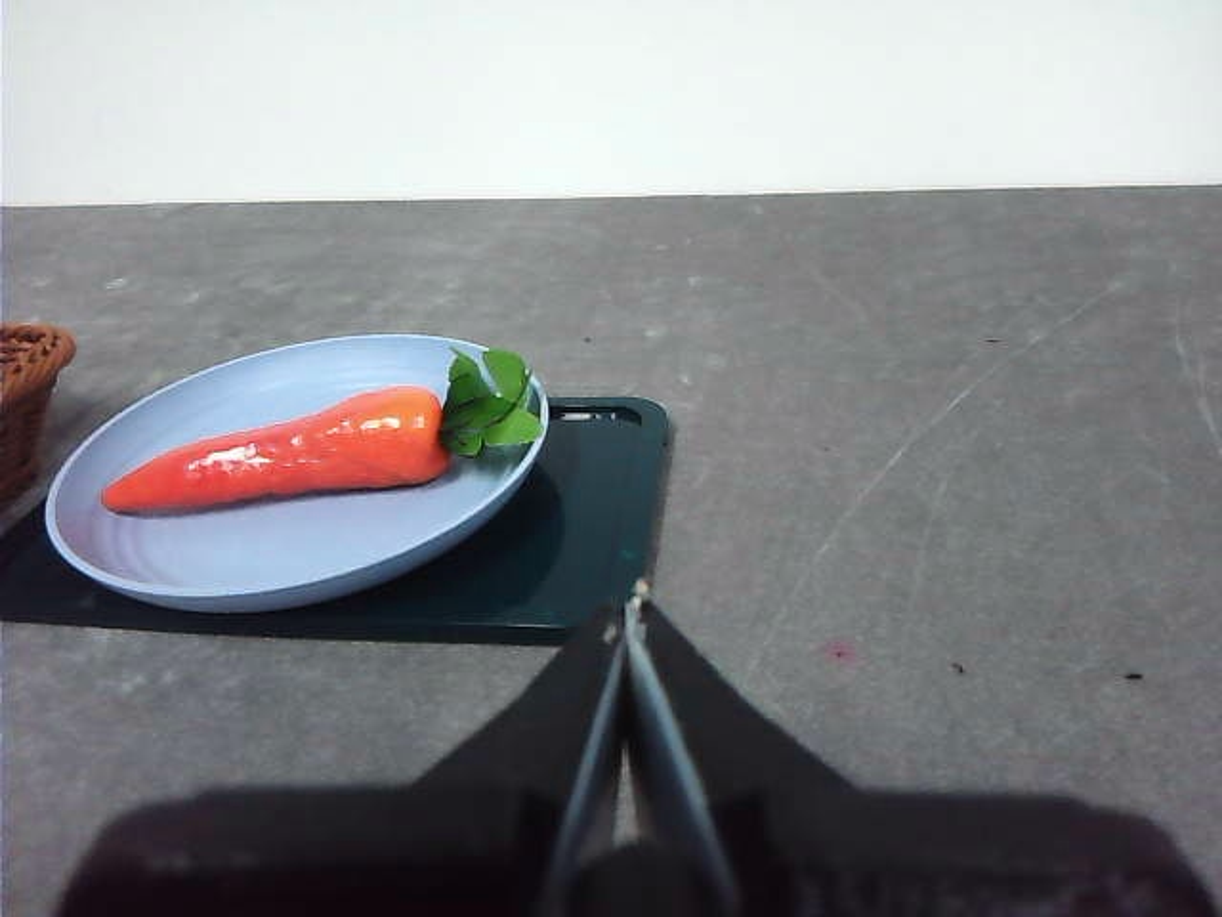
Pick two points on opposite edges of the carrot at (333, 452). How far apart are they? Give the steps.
Actual size ≈ 15.7 cm
Opposite edges: (157, 511), (526, 390)
Size in pixels = √((526 - 157)² + (511 - 390)²) = 388 px
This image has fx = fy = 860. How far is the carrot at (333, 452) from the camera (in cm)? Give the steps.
Depth = focal length × actual size / size in pixels = 860 × 15.7 / 388 = 34.8 cm
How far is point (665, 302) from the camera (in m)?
0.545
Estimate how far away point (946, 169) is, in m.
0.697
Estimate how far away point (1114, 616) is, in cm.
29.5
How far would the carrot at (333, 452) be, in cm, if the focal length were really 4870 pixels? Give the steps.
Depth = focal length × actual size / size in pixels = 4870 × 15.7 / 388 = 197.1 cm
